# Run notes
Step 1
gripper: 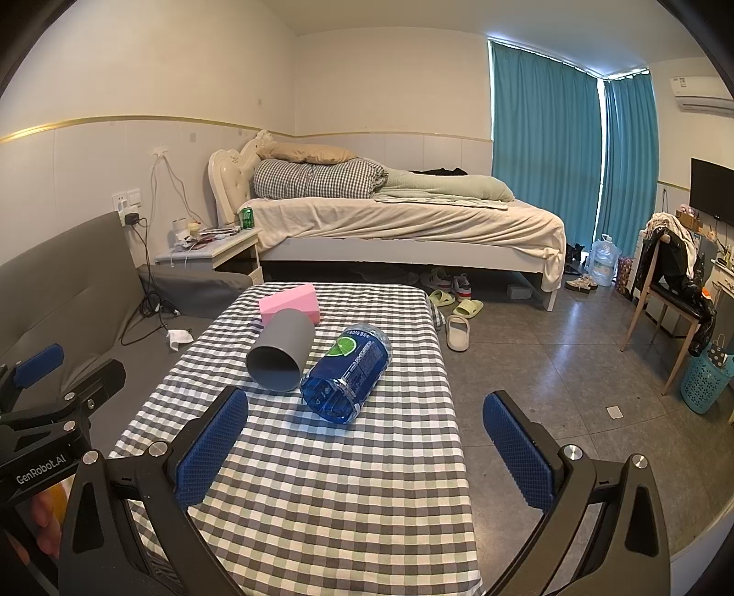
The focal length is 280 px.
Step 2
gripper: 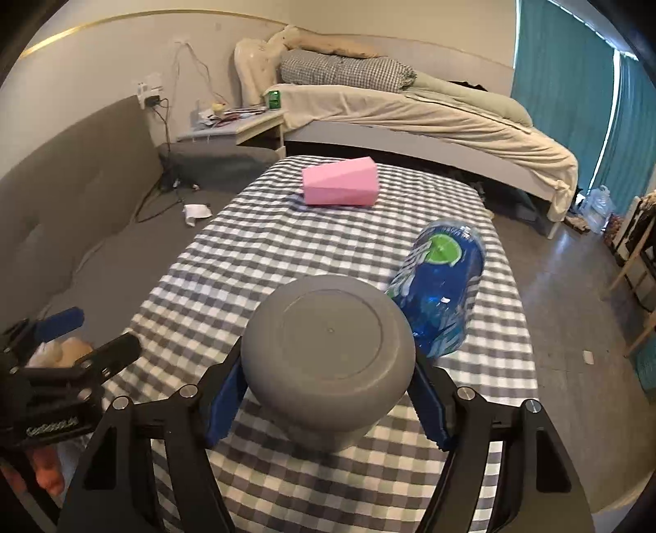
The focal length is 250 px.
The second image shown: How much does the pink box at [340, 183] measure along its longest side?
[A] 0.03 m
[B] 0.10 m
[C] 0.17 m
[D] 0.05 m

[B]

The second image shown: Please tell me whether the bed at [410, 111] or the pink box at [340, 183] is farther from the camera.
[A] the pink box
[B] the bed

[B]

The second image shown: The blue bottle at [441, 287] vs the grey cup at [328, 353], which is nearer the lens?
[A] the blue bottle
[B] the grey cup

[B]

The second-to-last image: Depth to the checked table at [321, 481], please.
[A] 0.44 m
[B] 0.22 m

[B]

